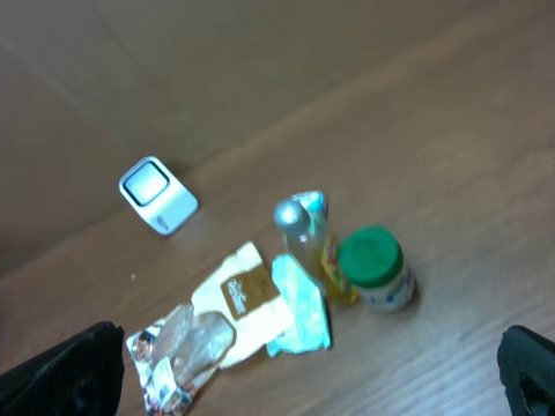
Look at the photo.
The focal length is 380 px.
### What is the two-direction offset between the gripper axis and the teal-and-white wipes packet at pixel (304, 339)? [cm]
left by 2.0 cm and down by 25.1 cm

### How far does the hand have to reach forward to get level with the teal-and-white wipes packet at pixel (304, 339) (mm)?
~262 mm

